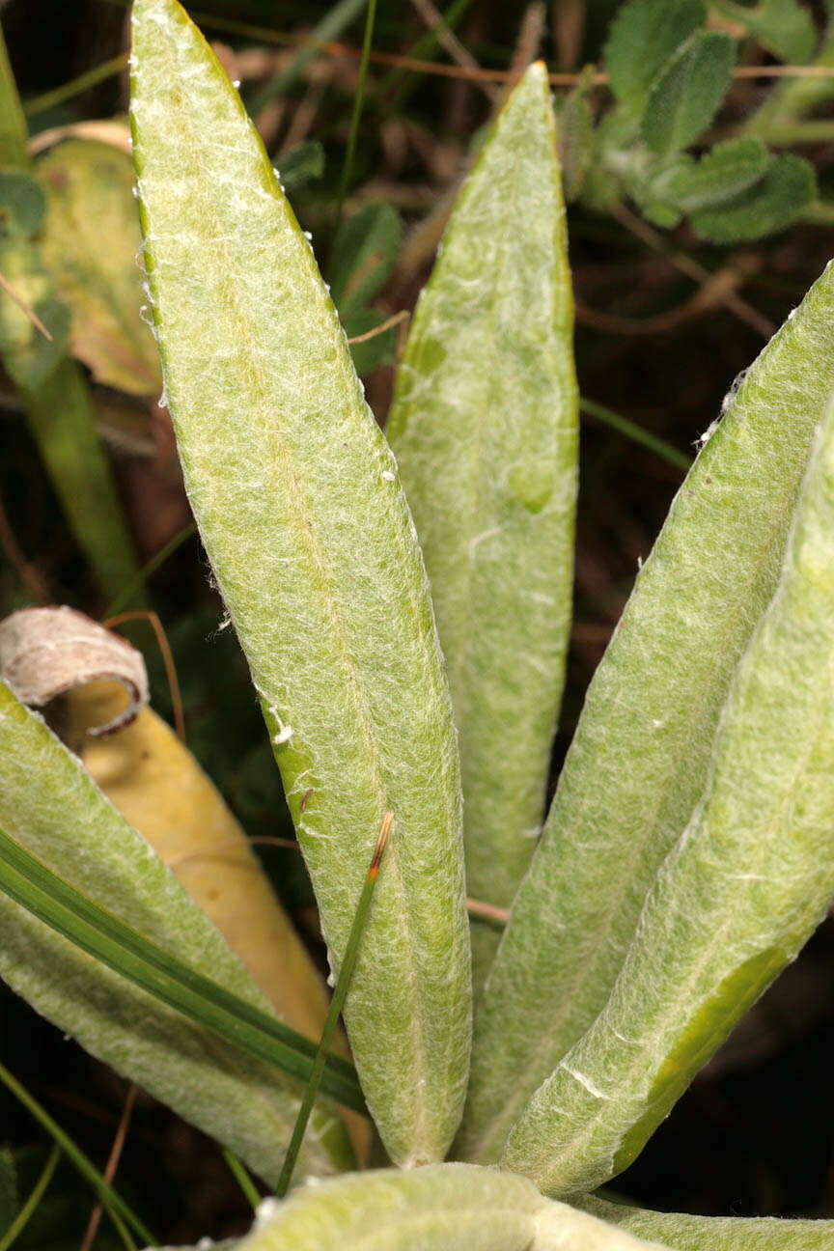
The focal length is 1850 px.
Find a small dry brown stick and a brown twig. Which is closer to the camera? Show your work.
Small dry brown stick: at (691, 269), depth ~ 17.9 cm
Brown twig: at (165, 659), depth ~ 14.5 cm
Comparison: 14.5 < 17.9
Closer to the camera: brown twig
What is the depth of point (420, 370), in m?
0.122
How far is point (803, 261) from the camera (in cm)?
18.9
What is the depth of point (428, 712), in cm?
10.4
